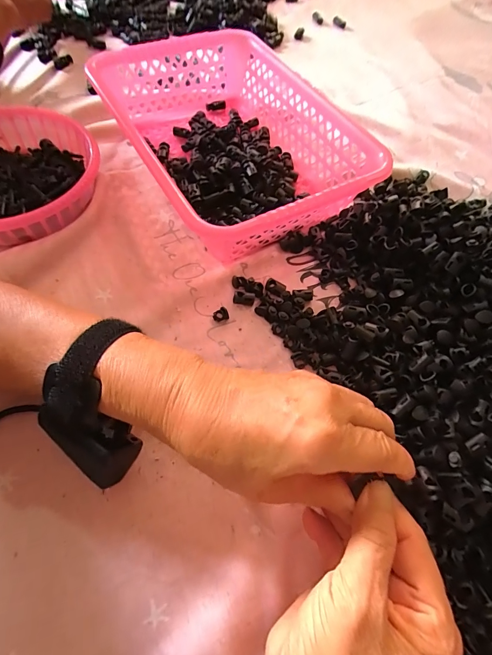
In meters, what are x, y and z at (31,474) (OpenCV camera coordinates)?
(-0.153, 0.104, 0.248)

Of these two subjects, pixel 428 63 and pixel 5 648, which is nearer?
pixel 5 648

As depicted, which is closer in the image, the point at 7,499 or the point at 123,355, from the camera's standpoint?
the point at 123,355

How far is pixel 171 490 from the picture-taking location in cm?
25.0

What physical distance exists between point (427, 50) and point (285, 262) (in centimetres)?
54.4

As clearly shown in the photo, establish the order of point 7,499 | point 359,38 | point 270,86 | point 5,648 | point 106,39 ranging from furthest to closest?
point 359,38
point 106,39
point 270,86
point 7,499
point 5,648

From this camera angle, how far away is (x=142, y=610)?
21.9 centimetres

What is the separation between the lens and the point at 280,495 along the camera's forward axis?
0.19m

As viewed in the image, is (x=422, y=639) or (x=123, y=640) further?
(x=123, y=640)

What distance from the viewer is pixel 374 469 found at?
184 mm

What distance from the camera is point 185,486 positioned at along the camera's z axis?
0.25 meters

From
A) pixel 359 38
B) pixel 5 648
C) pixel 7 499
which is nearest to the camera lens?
pixel 5 648

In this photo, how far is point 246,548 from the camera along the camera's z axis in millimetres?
233

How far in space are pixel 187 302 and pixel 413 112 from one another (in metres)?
0.45

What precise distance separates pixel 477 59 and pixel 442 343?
617mm

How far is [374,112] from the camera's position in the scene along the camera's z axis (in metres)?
0.48

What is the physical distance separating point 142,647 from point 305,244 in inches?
13.12

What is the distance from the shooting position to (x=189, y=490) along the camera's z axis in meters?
0.25

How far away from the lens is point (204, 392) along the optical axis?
19.0 cm

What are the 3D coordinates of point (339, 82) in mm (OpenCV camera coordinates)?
(147, -385, 513)

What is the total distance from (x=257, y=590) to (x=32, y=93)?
60.3cm

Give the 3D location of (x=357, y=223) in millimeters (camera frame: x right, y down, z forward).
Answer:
(115, -107, 343)

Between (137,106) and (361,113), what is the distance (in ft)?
1.03
